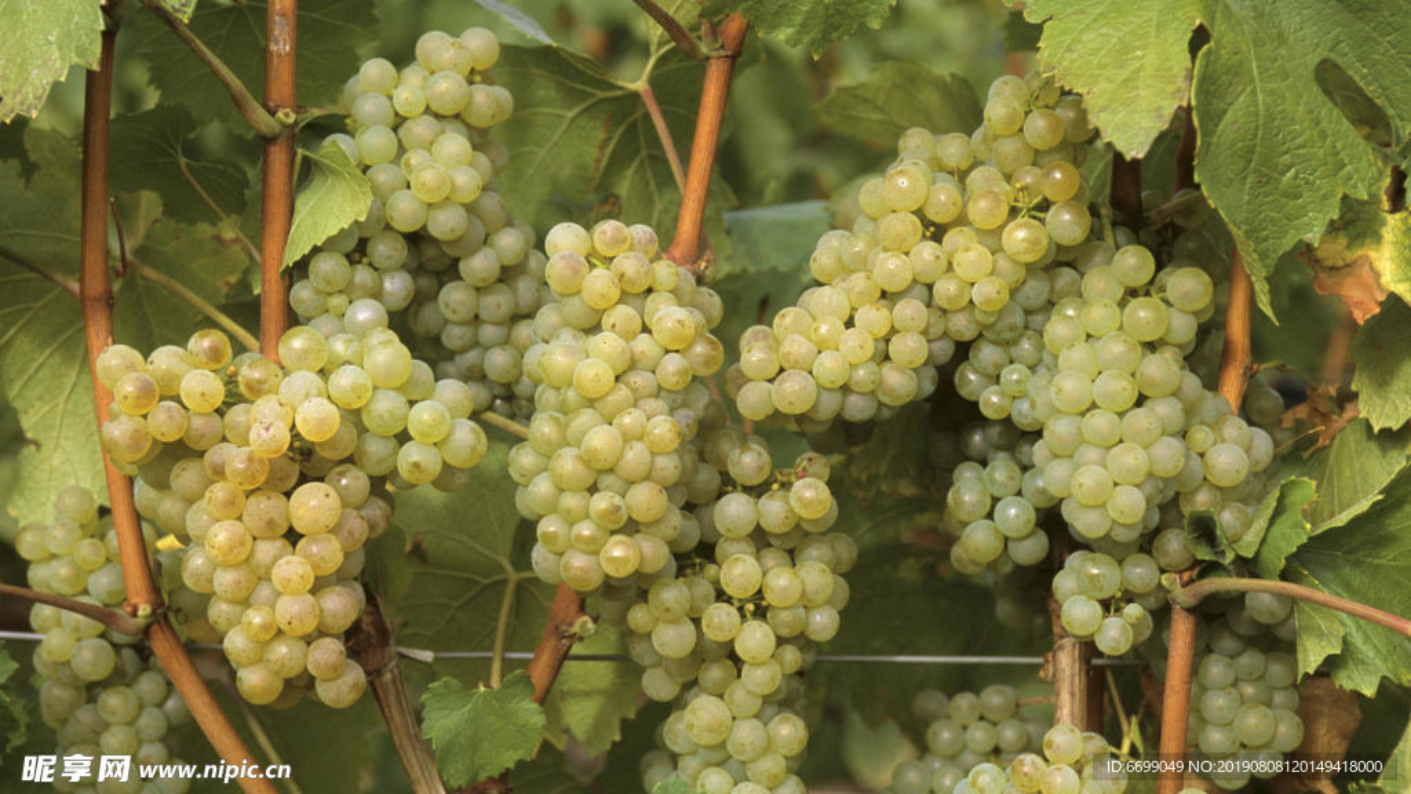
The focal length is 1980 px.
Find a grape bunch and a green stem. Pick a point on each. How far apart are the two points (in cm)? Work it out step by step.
Grape bunch: at (284, 484), depth ≈ 63.4 cm
Green stem: at (194, 302), depth ≈ 72.1 cm
Difference across the image ≈ 8.0 cm
Depth difference = 72.1 − 63.4 = 8.7 cm
Straight-line distance = √(difference across the image² + depth difference²) = √(8.0² + 8.7²) = 11.8 cm
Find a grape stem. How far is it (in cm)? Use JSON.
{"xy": [706, 145], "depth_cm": 69.5}
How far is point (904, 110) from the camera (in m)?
0.86
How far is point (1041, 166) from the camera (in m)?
0.67
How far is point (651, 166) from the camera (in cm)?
82.6
